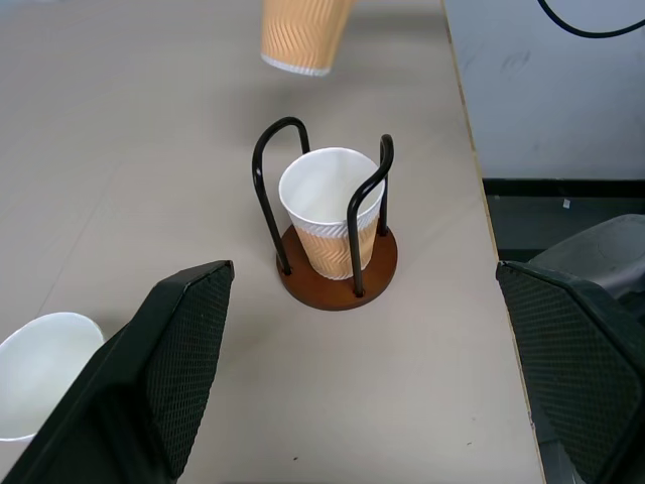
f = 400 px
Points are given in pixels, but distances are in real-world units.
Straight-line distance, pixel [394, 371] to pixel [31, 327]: 0.245 metres.
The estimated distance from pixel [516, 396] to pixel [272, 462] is 0.174 metres.
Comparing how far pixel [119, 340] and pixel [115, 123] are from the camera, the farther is pixel [115, 123].
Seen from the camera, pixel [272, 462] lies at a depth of 0.266 metres.
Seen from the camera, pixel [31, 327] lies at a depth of 0.246 metres.
